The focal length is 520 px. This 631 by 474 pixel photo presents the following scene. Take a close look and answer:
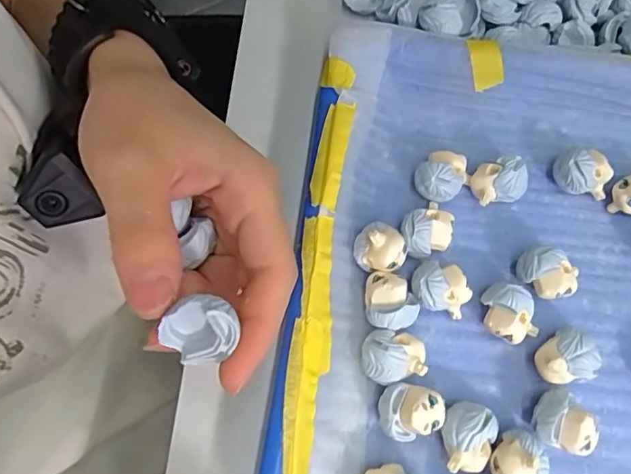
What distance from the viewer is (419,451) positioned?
0.231 m

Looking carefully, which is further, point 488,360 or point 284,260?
point 488,360

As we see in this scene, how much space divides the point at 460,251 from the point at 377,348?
0.068m

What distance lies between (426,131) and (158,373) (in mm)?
226

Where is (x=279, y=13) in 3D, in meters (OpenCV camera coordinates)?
(-0.019, -0.128, 0.302)

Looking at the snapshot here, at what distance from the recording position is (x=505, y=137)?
0.866 ft

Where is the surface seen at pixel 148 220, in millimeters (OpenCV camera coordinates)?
(-51, -5, 172)

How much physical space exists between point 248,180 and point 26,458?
22.4 centimetres

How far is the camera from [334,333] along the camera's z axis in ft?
0.767

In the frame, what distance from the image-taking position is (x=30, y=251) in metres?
0.260

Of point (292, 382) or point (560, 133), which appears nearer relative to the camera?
point (292, 382)

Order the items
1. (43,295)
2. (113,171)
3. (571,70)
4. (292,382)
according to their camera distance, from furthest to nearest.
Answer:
(43,295) → (571,70) → (292,382) → (113,171)

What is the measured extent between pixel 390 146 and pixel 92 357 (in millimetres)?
212

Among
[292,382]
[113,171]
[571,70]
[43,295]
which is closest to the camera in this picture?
[113,171]

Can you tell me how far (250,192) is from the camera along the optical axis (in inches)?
7.29

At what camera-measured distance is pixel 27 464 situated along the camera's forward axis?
305 mm

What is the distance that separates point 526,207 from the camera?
9.94 inches

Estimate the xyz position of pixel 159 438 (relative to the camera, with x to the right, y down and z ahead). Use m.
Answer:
(-0.097, 0.128, 0.346)

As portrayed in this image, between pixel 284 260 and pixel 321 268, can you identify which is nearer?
pixel 284 260

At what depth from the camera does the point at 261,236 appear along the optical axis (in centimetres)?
18.4

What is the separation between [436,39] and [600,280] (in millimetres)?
147

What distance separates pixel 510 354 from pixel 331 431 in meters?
0.091

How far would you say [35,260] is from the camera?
10.48 inches
